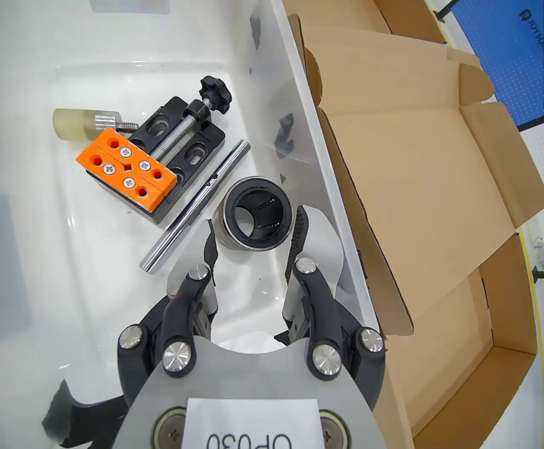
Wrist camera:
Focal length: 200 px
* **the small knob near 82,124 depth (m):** 0.168
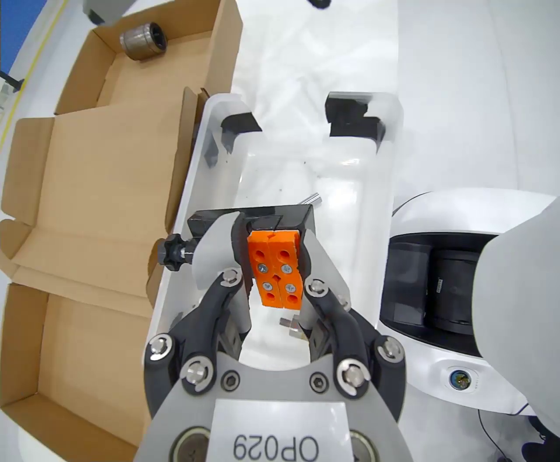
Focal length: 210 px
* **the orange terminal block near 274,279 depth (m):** 0.134
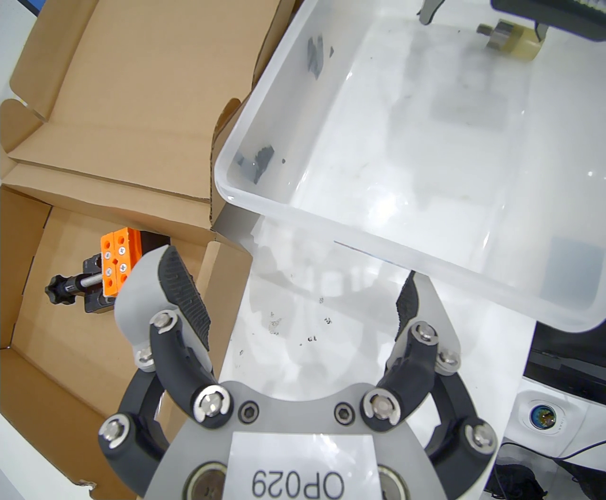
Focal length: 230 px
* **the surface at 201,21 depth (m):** 0.213
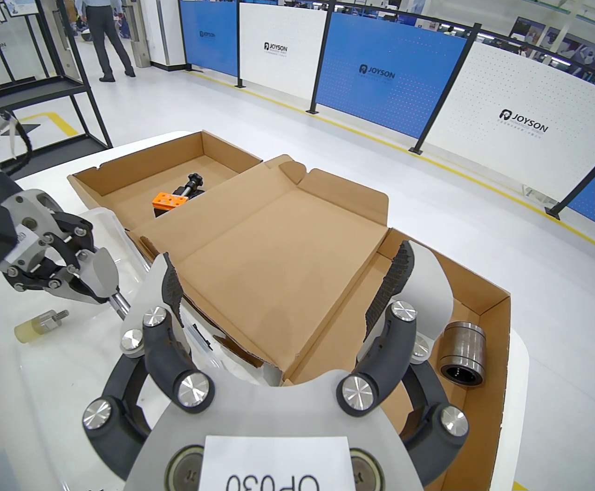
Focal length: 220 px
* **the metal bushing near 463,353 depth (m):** 0.292
